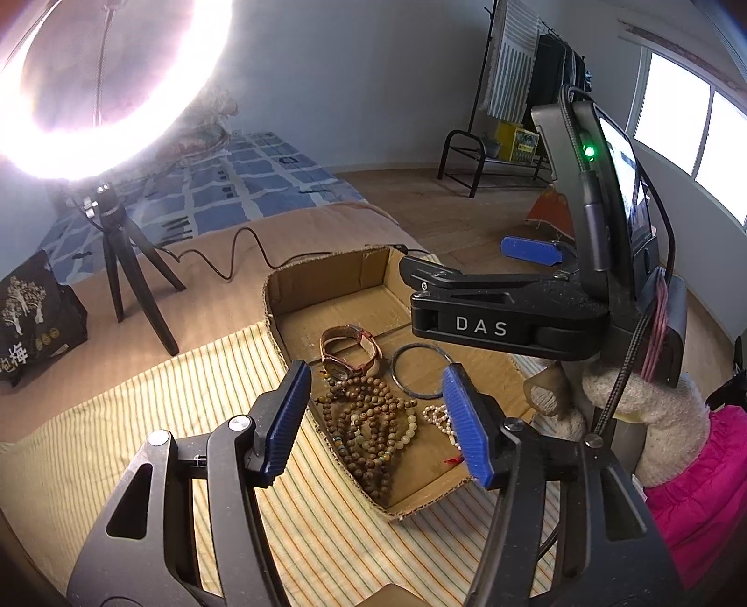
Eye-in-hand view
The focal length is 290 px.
Prompt: Hey, the place where the shallow cardboard box near (359, 287) is: how would the brown-strap watch near (338, 367) have to move to get there, in the camera's left/right, up/down and forward/back? Measure in inches. Use signs: + is left and down and forward. Return JSON.
Response: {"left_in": -0.6, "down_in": -3.0, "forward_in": 4.2}

Prompt: Would you say the brown-strap watch is narrower than 1 inch? Return JSON.
Response: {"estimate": false}

